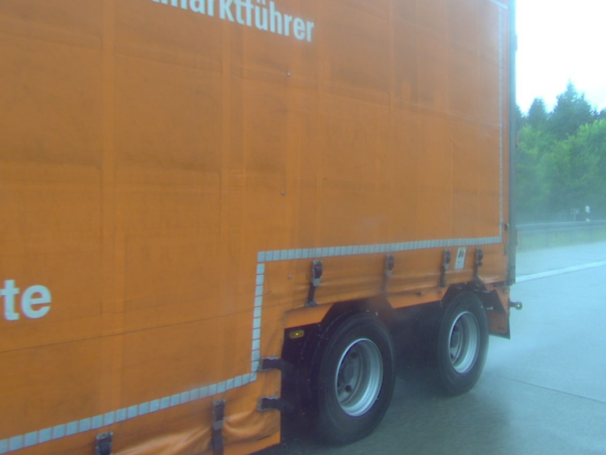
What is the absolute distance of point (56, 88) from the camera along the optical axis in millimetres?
2140

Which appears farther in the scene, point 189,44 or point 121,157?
point 189,44

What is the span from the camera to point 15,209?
205 centimetres

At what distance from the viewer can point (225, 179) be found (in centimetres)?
270

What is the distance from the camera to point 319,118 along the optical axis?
3.13m

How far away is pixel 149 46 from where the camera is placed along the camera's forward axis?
239 centimetres

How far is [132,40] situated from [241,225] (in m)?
0.98

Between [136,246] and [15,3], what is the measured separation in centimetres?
103

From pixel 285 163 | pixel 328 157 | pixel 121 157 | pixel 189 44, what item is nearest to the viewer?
pixel 121 157

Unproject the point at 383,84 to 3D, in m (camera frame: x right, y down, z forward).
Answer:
(0.49, -0.85, 3.50)

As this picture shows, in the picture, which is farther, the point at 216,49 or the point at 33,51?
the point at 216,49

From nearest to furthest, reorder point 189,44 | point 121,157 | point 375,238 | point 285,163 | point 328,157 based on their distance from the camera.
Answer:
point 121,157 < point 189,44 < point 285,163 < point 328,157 < point 375,238

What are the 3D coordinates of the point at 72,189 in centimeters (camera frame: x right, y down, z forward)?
(-93, -15, 219)

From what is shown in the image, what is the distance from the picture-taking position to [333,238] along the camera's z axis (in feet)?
10.5

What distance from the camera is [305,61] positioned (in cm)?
301

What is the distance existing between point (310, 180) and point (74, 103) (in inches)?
53.0

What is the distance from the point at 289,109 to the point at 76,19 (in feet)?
3.90

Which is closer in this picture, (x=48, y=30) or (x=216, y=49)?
(x=48, y=30)

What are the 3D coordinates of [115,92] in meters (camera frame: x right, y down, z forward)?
(-0.79, -0.55, 2.30)

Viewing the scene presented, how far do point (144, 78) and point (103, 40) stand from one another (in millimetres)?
235

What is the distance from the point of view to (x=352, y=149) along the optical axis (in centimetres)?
331

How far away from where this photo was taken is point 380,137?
3.46m

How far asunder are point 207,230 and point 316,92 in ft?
3.29
